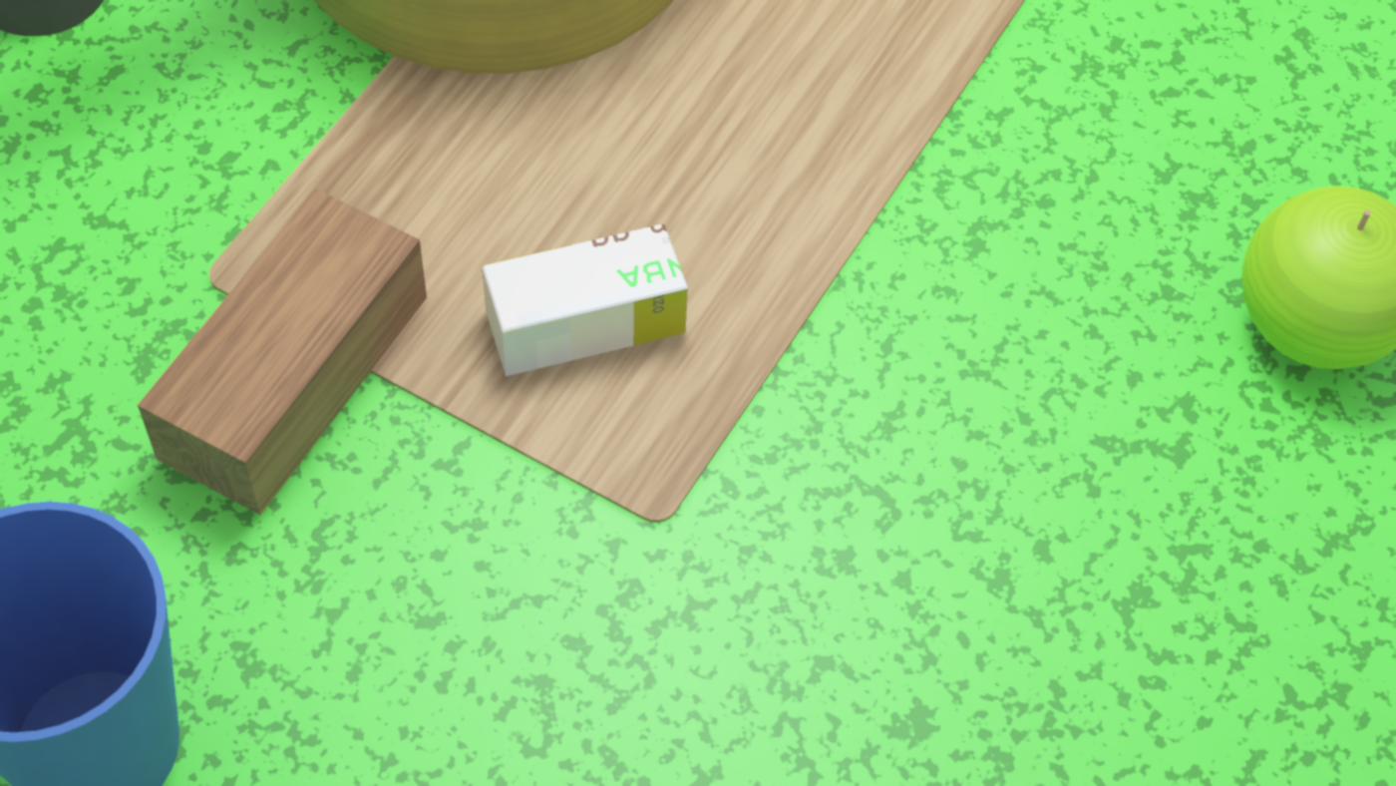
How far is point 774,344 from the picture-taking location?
90.0 centimetres

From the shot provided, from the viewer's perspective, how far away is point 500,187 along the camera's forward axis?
0.94 metres

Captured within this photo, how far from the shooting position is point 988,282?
0.92 metres

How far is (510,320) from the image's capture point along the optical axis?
0.86 meters

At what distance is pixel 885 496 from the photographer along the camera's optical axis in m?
0.87

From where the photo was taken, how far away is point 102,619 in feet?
2.58

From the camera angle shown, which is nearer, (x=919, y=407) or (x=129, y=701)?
(x=129, y=701)

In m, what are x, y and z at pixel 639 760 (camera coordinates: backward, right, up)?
(-0.806, -0.021, -0.133)

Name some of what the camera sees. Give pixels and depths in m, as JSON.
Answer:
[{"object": "block", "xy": [285, 351], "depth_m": 0.842}]

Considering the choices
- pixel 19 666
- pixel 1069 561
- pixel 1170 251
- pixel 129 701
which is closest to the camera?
pixel 129 701

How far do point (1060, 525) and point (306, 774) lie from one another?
301mm

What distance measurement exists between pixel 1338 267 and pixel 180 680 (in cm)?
46.4

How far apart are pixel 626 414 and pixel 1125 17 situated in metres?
0.31

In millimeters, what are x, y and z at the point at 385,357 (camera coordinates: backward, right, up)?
(-890, -125, 14)

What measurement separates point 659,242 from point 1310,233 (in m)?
0.25

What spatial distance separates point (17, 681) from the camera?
0.79 meters

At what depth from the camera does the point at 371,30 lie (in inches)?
38.00
